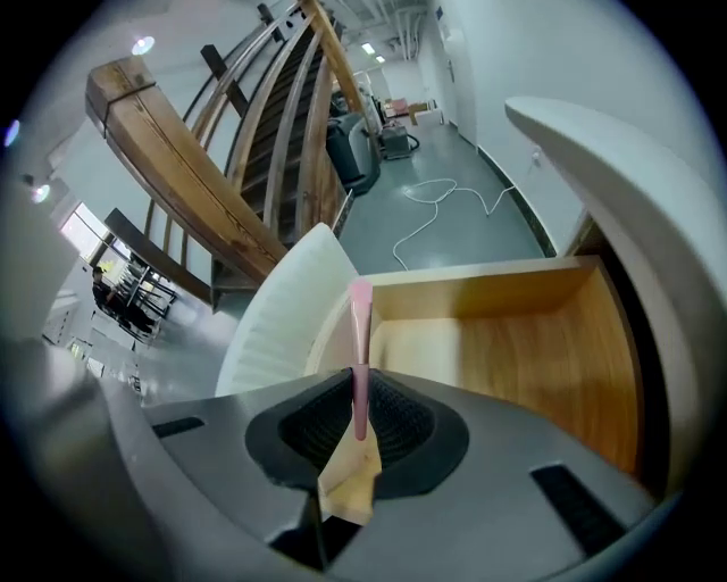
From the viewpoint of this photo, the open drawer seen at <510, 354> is 17.9cm away.
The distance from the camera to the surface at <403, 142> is 162.4cm.
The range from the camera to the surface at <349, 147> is 120.6cm.
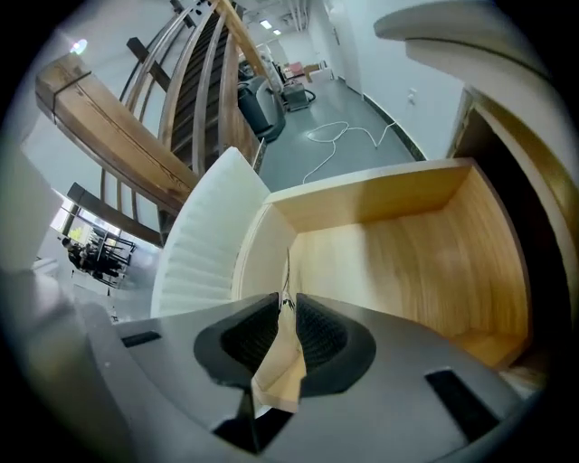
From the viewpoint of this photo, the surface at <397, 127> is 82.8cm away.
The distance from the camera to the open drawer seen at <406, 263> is 16.7cm.
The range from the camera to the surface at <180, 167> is 42.1cm.
